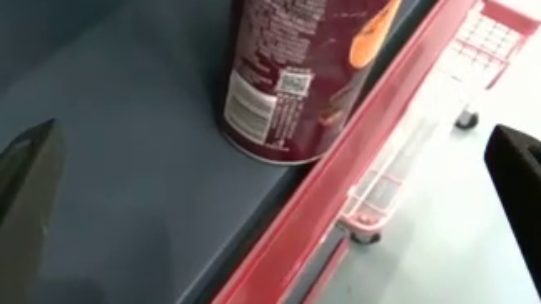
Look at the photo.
Report the depth value at the spot at pixel (202, 156). Answer: 26.2 centimetres.
The spot at pixel (441, 7) from the spot at pixel (202, 156), distance? Answer: 20.3 centimetres.
Camera-to-spot at pixel (291, 44) range? Answer: 21.2 centimetres.
Can you tell me whether the spot at pixel (191, 184) or the spot at pixel (209, 82) is closer to the camera? Answer: The spot at pixel (191, 184).
Find the distance between the spot at pixel (182, 9) and the camera. Answer: 31.9 centimetres.
From the camera, how far is the spot at pixel (286, 142)? Answer: 25.4 centimetres.
